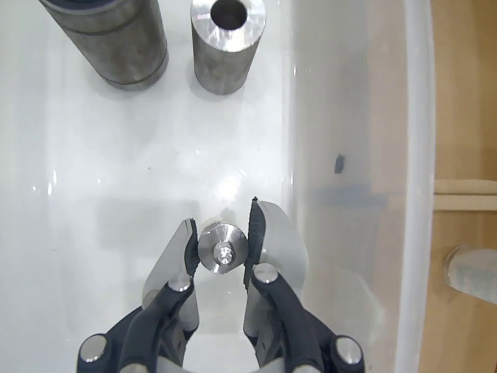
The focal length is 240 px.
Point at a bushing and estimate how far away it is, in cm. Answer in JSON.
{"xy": [227, 44], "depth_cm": 11.4}
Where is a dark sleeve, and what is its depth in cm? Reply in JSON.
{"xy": [102, 28], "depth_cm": 9.9}
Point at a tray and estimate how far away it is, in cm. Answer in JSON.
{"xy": [417, 116], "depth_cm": 7.8}
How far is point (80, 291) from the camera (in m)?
0.165
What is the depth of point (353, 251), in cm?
11.3
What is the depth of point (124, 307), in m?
0.170
